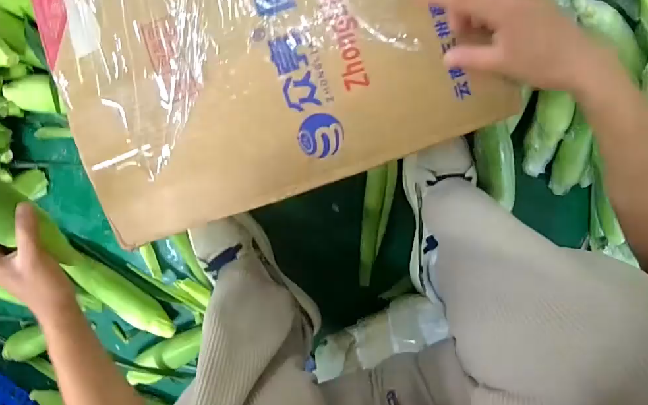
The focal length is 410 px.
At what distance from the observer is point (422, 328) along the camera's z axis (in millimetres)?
577

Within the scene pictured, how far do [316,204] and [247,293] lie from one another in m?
0.215

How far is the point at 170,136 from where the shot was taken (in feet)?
1.120

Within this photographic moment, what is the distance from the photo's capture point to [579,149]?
0.511m

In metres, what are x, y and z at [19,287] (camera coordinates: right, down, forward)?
(-0.277, 0.090, 0.293)

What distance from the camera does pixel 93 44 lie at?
30.3 centimetres

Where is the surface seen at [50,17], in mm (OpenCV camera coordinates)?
(-259, -168, 290)

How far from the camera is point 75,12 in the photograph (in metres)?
0.291

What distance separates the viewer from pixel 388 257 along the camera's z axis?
2.053ft

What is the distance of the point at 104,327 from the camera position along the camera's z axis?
627mm

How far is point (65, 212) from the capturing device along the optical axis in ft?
1.844

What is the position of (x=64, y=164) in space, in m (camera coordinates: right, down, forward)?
(-0.409, -0.049, 0.544)

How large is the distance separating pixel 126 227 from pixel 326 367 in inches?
14.96

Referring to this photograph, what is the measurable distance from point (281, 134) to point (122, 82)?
15.2 cm

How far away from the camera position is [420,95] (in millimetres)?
355
